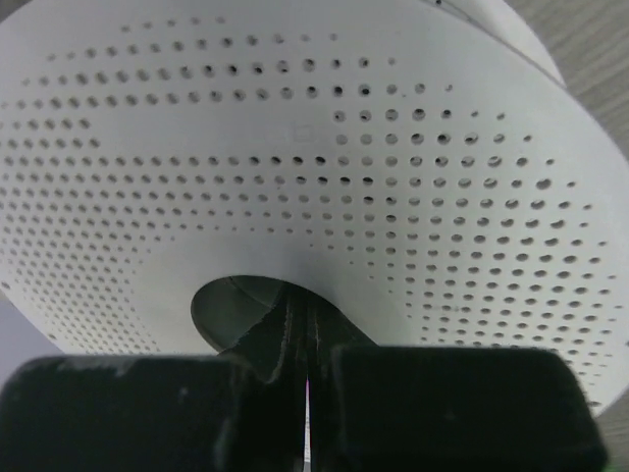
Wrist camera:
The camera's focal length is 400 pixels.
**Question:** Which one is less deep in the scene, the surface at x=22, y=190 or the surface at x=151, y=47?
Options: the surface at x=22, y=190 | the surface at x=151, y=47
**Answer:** the surface at x=151, y=47

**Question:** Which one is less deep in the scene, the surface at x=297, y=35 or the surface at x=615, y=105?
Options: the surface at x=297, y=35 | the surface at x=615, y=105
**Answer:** the surface at x=297, y=35

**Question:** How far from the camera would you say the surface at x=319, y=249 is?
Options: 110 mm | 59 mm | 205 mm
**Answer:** 110 mm

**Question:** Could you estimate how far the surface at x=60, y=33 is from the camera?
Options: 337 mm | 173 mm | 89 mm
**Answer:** 89 mm

